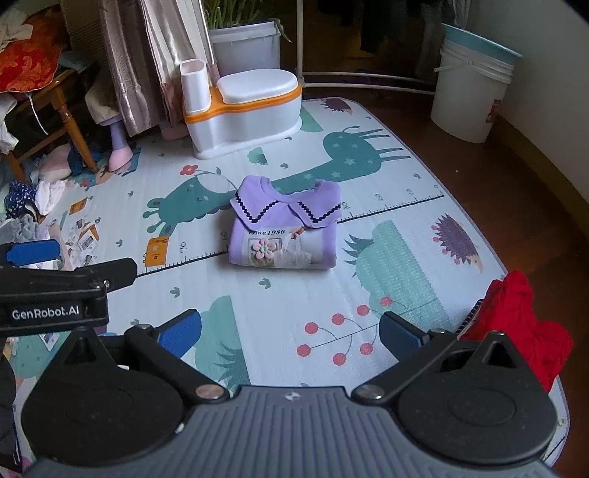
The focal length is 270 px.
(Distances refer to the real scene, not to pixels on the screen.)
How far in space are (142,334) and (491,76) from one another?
111.1 centimetres

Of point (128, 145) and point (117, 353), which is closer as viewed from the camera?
point (117, 353)

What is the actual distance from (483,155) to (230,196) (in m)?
0.912

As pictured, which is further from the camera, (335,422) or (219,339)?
(219,339)

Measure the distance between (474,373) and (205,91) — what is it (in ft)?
2.645

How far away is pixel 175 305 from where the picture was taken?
19.71 inches

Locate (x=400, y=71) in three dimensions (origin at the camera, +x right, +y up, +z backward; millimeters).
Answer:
(610, 968, -1175)

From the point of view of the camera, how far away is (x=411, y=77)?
1127mm

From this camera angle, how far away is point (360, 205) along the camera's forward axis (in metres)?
0.638

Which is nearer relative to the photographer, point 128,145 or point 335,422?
point 335,422

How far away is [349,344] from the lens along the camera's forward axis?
0.446m

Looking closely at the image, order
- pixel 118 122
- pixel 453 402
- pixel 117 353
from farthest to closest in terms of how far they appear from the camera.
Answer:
pixel 118 122
pixel 117 353
pixel 453 402

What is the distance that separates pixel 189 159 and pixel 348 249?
57.6cm

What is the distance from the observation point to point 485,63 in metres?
0.580

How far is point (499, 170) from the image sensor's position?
0.735 meters

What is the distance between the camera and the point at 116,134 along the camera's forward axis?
0.760 metres

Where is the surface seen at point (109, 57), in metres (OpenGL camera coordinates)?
(-0.556, 0.591, -0.543)

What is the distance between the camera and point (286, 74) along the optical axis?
0.758 metres

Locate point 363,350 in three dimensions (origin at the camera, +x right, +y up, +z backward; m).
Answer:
(0.129, -0.178, -0.437)

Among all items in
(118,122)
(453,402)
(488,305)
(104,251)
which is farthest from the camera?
(118,122)

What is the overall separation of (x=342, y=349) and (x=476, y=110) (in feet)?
3.212

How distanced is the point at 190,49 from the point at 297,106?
0.417 metres

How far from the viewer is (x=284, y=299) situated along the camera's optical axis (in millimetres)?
504
